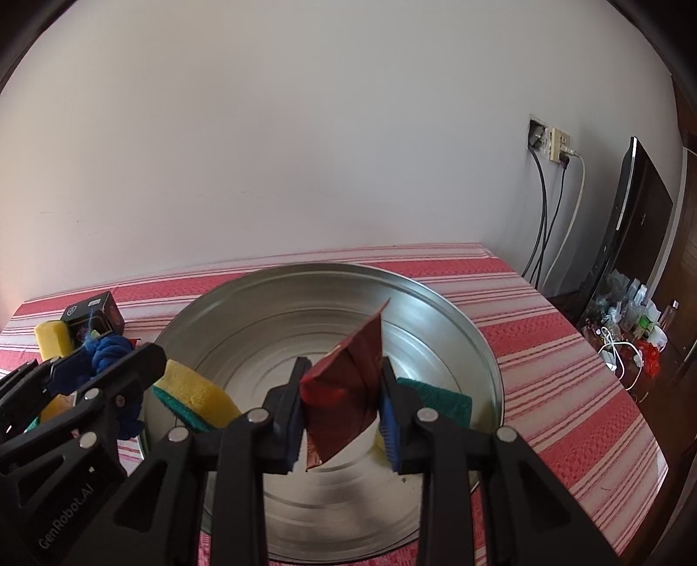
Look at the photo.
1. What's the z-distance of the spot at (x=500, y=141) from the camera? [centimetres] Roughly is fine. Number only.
39
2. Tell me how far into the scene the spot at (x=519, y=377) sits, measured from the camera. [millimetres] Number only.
231
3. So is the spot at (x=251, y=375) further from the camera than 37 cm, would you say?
No.
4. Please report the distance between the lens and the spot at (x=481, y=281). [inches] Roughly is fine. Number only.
15
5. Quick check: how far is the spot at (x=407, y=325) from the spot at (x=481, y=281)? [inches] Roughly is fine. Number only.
8
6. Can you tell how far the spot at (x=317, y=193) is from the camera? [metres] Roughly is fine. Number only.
0.40
